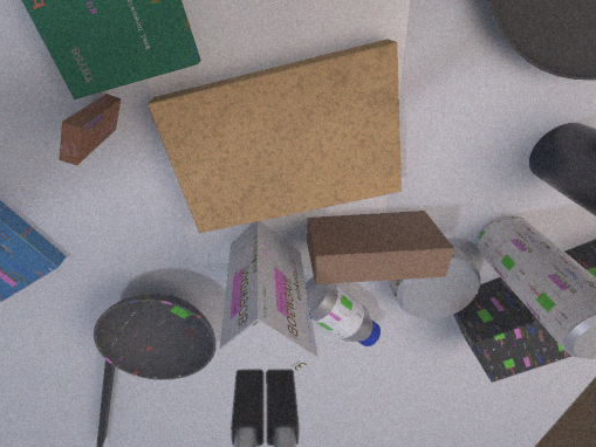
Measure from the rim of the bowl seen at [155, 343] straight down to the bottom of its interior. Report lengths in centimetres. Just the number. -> 4.2
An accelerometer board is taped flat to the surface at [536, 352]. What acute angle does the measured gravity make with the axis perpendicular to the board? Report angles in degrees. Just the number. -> 0
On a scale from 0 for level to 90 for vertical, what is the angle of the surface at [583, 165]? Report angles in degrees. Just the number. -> 89
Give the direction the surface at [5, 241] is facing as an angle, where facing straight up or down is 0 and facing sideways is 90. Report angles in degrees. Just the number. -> 0
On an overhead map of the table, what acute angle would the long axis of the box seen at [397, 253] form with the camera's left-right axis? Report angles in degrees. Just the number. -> 1
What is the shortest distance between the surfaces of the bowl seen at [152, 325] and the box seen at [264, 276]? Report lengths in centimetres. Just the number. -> 6.4
